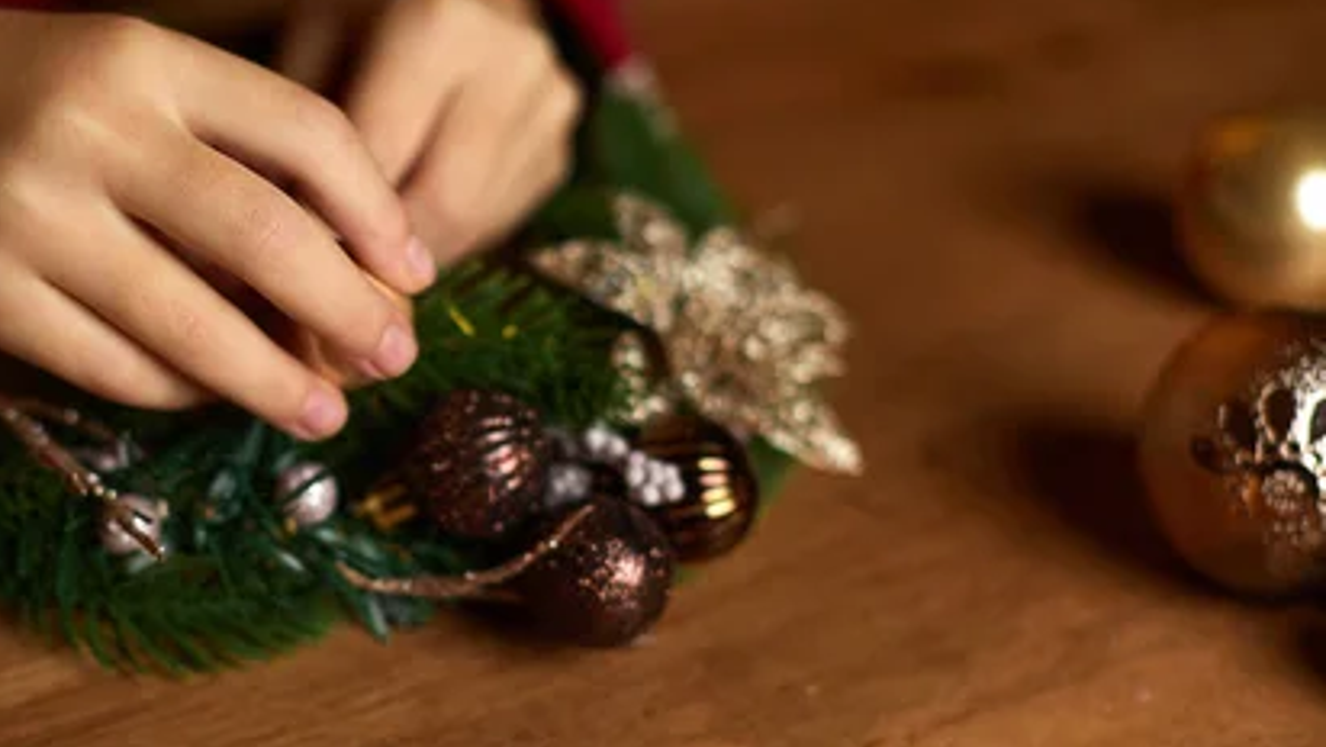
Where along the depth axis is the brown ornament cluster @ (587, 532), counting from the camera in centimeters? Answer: 52.9
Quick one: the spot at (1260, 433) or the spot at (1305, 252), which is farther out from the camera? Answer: spot at (1305, 252)
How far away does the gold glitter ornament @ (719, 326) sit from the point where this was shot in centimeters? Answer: 57.0
